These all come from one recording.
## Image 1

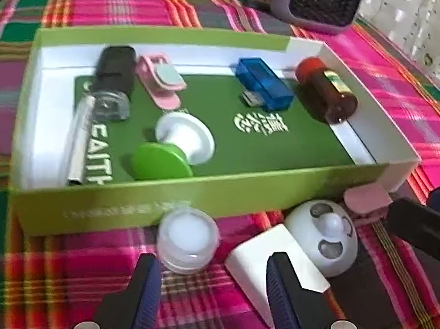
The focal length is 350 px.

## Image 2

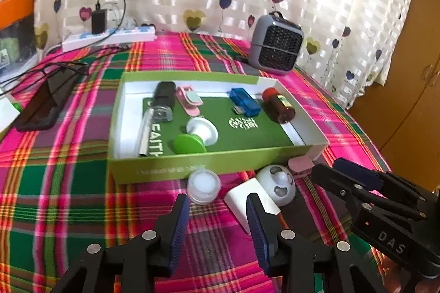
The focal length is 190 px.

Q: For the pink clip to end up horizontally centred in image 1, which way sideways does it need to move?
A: Left.
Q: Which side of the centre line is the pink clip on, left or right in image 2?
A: Right.
